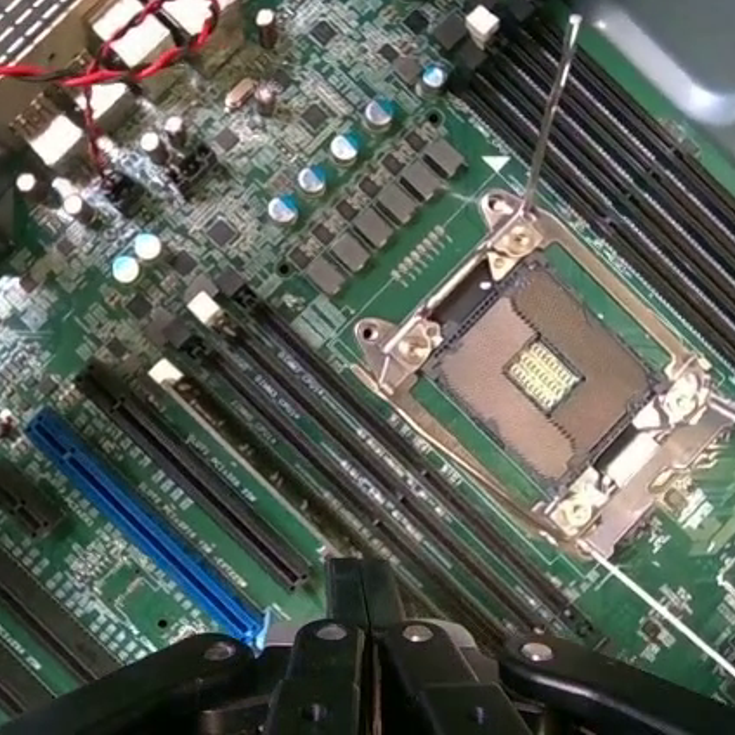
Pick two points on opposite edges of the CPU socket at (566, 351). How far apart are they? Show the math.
Actual span: about 7.7 cm
Edge pixels: (458, 463), (628, 288)
Apparent span = sqrt((628 - 458)^2 + (463 - 288)^2) = 244 px
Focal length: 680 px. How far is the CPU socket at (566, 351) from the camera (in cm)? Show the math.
Distance = focal length * actual span / apparent span = 680 * 7.7 / 244 = 21.5 cm
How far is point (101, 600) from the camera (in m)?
0.21
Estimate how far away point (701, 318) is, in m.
0.21
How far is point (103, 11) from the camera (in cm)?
18.3
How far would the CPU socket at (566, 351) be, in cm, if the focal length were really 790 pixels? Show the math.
Distance = focal length * actual span / apparent span = 790 * 7.7 / 244 = 24.9 cm
